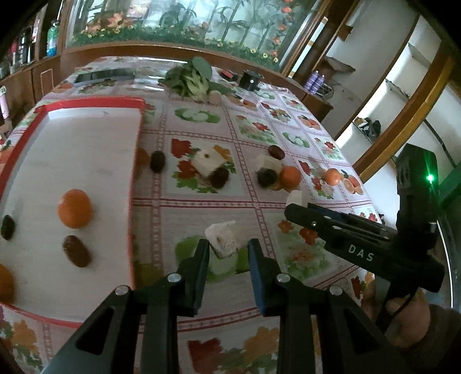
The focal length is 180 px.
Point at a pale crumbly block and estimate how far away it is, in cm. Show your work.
Location: (226, 238)
Opposite edges: (219, 223), (236, 252)
Span in pixels = √((236 - 219)² + (252 - 223)²) = 34 px
True span ≈ 2.3 cm
Distance = focal length · true span / span in pixels = 180 · 2.3 / 34 = 12.2 cm
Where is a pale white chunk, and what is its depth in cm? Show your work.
Location: (207, 160)
Opposite edges: (196, 169), (217, 152)
Span in pixels = √((217 - 196)² + (169 - 152)²) = 27 px
True span ≈ 3.1 cm
Distance = focal length · true span / span in pixels = 180 · 3.1 / 27 = 20.7 cm
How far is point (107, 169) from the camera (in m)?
0.17
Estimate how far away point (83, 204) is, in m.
0.12
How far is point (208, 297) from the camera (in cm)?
14.0
